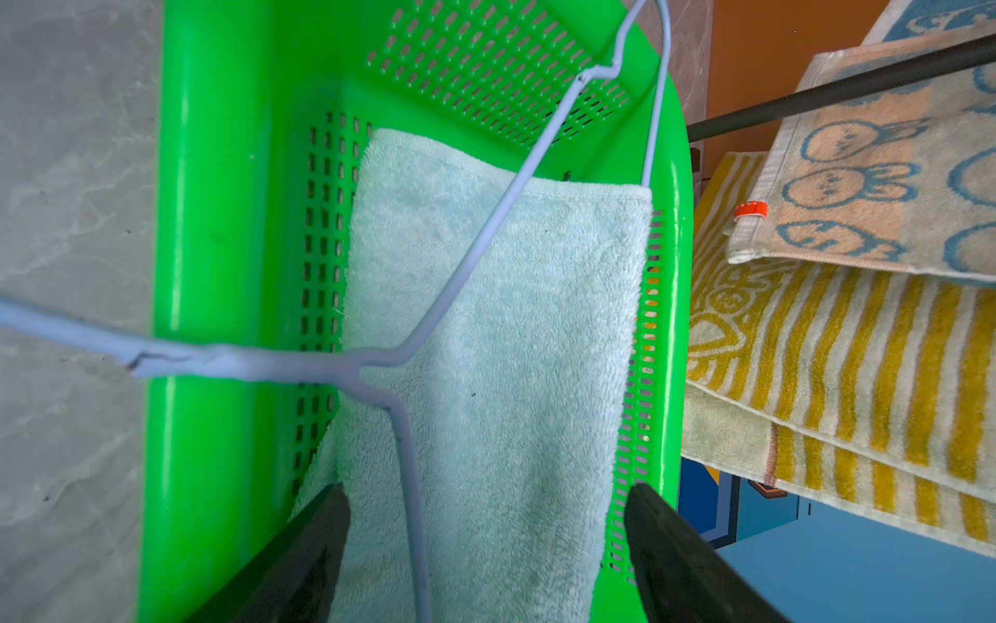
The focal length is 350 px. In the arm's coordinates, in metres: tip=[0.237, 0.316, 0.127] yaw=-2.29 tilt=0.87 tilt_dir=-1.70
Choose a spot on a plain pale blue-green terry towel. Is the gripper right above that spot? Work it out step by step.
Plain pale blue-green terry towel: pixel (510, 390)
Spot straight below the gripper: (353, 419)
Offset right in the image ≈ 0.064 m
Offset up in the image ≈ 0.008 m
Image right, in the arm's axes = (cos(yaw), sin(yaw)) = (cos(-2.29), sin(-2.29)) = (-0.659, -0.752)
Image up, in the arm's axes = (-sin(yaw), cos(yaw)) = (0.752, -0.659)
Move = offset right × image right + offset up × image up = 0.064 × (-0.659, -0.752) + 0.008 × (0.752, -0.659) = (-0.036, -0.053) m
Goal = tip + move = (0.237, 0.316) + (-0.036, -0.053) = (0.201, 0.263) m
Length of the move = √((-0.036)² + (-0.053)²) = 0.064 m
Lined up (within 0.02 m)? 0.064 ≥ 0.02, so no
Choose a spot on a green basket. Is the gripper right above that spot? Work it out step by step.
Green basket: pixel (493, 68)
Spot straight below the gripper: (353, 419)
Offset right in the image ≈ 0.056 m
Offset up in the image ≈ 0.157 m
Image right, in the arm's axes = (cos(yaw), sin(yaw)) = (cos(-2.29), sin(-2.29)) = (-0.659, -0.752)
Image up, in the arm's axes = (-sin(yaw), cos(yaw)) = (0.752, -0.659)
Move = offset right × image right + offset up × image up = 0.056 × (-0.659, -0.752) + 0.157 × (0.752, -0.659) = (0.081, -0.146) m
Goal = tip + move = (0.237, 0.316) + (0.081, -0.146) = (0.318, 0.170) m
Length of the move = √(0.081² + (-0.146)²) = 0.167 m
Lined up (within 0.02 m)? 0.167 ≥ 0.02, so no
